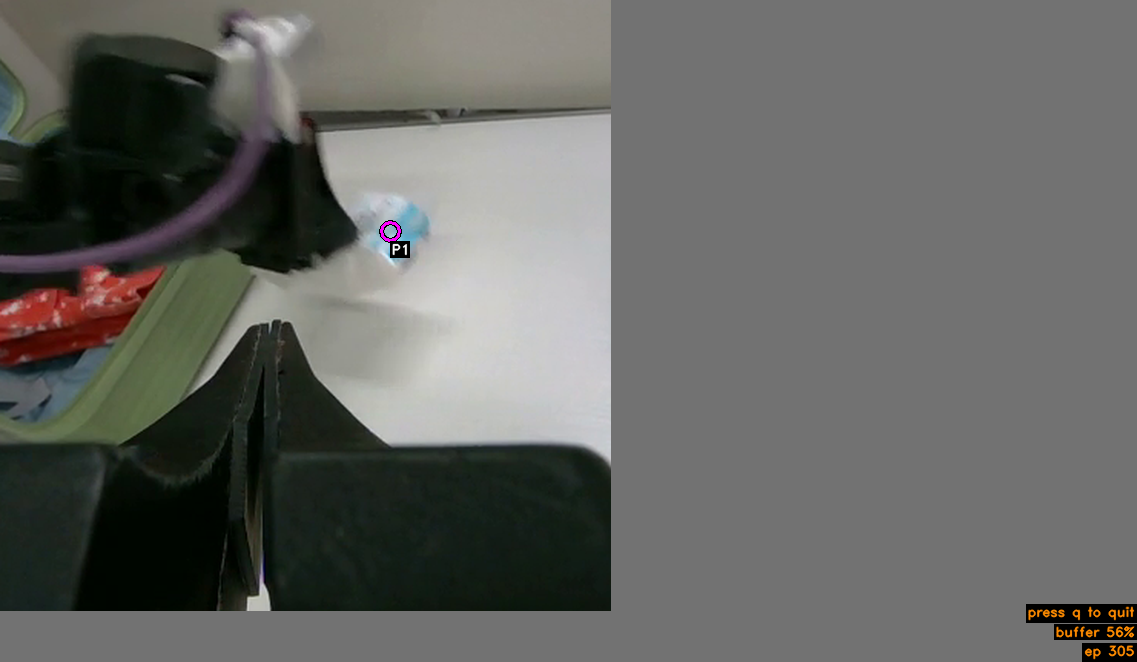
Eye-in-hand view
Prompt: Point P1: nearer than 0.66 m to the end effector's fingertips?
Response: yes

